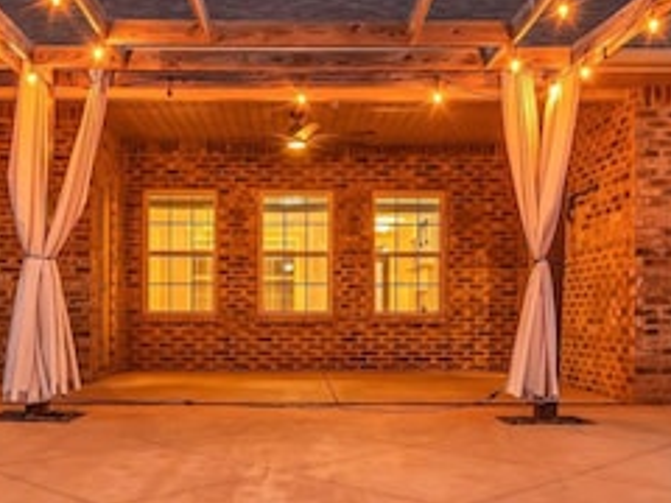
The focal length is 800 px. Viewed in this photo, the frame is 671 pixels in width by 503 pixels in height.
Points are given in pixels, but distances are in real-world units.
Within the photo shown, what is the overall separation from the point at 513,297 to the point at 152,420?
245 inches

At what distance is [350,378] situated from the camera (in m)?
9.78

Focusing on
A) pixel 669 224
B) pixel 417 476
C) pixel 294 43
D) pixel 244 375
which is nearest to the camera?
pixel 417 476

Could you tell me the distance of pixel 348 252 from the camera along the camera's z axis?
11.0 metres

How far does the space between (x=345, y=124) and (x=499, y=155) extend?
7.87ft

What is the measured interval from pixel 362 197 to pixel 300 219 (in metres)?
0.90

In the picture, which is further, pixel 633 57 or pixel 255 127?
pixel 255 127

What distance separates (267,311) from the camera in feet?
35.8

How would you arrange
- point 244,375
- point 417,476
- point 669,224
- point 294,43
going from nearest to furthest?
1. point 417,476
2. point 294,43
3. point 669,224
4. point 244,375

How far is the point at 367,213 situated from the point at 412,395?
146 inches

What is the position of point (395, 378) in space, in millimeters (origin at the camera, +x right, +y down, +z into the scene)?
(718, 1586, 9820)

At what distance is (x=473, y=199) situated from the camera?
11.1m

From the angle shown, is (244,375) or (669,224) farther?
(244,375)

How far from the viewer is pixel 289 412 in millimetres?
6865

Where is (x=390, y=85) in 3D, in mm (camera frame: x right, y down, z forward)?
(446, -1398, 6951)

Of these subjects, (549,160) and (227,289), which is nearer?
(549,160)

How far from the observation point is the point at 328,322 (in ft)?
35.9

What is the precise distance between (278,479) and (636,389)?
14.5ft

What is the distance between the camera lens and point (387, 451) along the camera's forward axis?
5152 millimetres

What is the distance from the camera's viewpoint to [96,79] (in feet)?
21.4

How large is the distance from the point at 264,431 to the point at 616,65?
173 inches

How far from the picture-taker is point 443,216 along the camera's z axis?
1111cm

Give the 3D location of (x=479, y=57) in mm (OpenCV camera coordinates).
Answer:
(1145, -1551, 6650)
